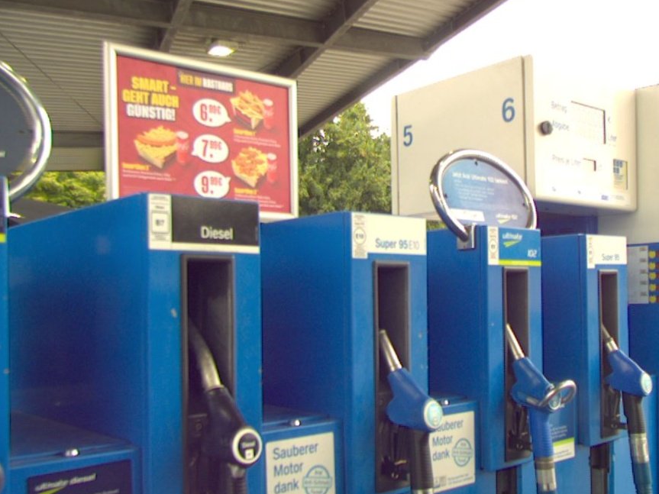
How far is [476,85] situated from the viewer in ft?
6.95

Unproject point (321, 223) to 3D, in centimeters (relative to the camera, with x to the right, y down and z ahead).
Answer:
(-2, -5, 177)

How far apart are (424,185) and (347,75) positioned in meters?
0.42

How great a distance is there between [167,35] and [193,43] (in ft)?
0.78

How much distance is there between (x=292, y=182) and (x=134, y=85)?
0.36 meters

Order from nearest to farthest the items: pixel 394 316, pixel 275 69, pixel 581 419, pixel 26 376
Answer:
pixel 275 69 < pixel 394 316 < pixel 26 376 < pixel 581 419

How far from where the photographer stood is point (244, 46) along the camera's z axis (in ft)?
4.60

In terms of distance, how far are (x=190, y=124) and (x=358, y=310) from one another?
0.71m

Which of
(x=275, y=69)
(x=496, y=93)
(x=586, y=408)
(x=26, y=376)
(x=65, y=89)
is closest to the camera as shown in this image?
(x=65, y=89)

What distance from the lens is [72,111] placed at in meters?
1.15

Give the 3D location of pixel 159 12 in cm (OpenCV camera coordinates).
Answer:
(-32, -43, 150)

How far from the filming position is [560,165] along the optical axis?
6.77 ft

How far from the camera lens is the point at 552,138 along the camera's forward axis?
1.79 meters

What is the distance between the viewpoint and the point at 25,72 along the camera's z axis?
1.10 meters

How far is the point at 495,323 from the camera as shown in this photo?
2.11 metres

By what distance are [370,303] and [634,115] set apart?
92 centimetres

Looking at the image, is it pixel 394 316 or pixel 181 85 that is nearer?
pixel 181 85

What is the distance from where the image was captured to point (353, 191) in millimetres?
1659

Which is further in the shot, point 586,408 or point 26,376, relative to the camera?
point 586,408

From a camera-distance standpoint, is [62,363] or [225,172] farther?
[62,363]

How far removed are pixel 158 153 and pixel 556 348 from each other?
83.6 feet

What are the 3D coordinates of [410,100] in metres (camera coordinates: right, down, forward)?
(0.24, -0.41, 2.24)

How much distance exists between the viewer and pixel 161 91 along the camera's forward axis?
155 centimetres
